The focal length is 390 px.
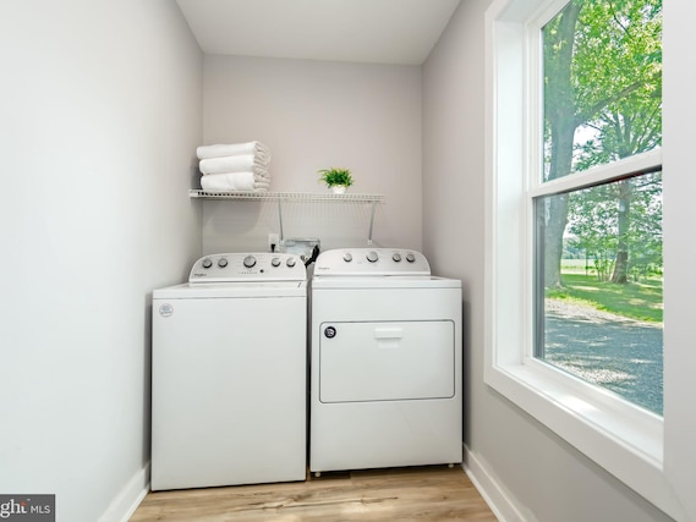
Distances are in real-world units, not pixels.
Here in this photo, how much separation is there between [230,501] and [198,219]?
1.55 meters

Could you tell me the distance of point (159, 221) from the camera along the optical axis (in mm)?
1815

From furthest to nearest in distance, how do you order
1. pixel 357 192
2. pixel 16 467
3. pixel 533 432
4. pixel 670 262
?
pixel 357 192 > pixel 533 432 > pixel 16 467 > pixel 670 262

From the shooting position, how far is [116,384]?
1461 mm

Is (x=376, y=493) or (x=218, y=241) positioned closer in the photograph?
(x=376, y=493)

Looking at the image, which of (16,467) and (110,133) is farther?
(110,133)

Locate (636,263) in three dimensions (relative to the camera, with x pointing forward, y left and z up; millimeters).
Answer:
(1018, -777, -6)

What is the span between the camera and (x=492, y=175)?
156cm

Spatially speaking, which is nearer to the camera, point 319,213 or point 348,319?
point 348,319

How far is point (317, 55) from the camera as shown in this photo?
2.48m

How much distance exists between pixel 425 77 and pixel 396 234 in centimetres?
104

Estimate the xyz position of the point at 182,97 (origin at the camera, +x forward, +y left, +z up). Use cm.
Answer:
(211, 88, 88)

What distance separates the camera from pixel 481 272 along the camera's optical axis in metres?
1.68

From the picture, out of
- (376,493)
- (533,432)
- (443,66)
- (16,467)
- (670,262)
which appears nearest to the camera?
(670,262)

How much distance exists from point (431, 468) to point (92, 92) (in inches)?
80.1

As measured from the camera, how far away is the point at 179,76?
6.74 ft

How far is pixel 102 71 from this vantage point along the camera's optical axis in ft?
4.35

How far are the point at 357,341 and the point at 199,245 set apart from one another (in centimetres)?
128

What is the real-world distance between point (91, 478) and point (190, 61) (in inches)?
81.3

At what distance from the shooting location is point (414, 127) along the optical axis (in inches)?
102

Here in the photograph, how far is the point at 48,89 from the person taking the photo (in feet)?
3.51

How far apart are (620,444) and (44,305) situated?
4.95 ft

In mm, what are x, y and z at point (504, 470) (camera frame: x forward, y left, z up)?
(1500, -614, -818)
